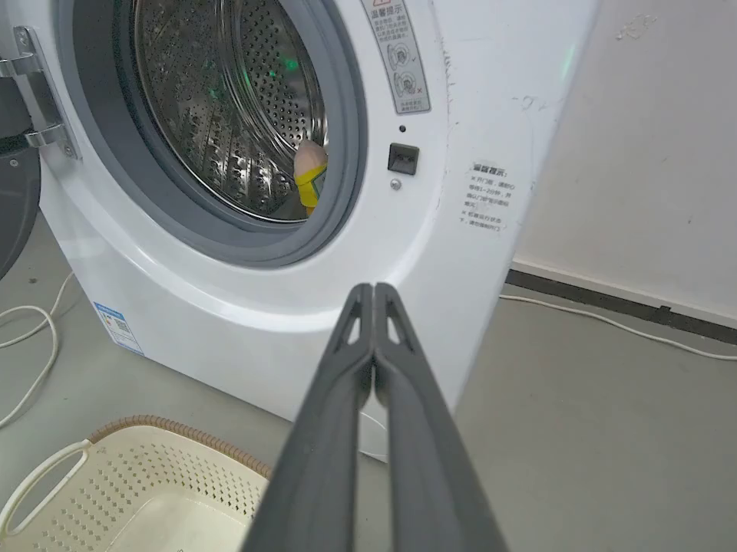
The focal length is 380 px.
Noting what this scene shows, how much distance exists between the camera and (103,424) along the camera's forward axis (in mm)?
608

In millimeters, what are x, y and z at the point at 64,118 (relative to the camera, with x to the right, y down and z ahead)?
(-344, -179, 409)

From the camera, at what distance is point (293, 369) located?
49.4 centimetres

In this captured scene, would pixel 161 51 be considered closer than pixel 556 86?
No

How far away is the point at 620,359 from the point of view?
75.4cm

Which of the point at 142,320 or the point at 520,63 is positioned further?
the point at 142,320

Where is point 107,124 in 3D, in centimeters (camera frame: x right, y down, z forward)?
(-29.3, -17.0, 41.0)

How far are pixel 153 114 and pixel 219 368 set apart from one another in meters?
0.368

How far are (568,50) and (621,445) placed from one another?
66.2 cm

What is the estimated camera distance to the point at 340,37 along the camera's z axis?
0.257 meters

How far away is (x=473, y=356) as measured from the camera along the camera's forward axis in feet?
1.173

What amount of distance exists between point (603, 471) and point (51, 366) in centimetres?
98.4

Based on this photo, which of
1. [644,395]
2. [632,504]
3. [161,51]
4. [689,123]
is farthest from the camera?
[644,395]

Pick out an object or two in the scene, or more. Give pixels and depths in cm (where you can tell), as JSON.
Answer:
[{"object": "white cable", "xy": [649, 336]}, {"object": "plush", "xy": [309, 177], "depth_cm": 56.8}]

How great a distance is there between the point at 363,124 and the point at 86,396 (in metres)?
0.693

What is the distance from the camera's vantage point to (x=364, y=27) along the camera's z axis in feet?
0.808

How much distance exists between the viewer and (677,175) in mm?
660

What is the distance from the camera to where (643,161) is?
0.669m
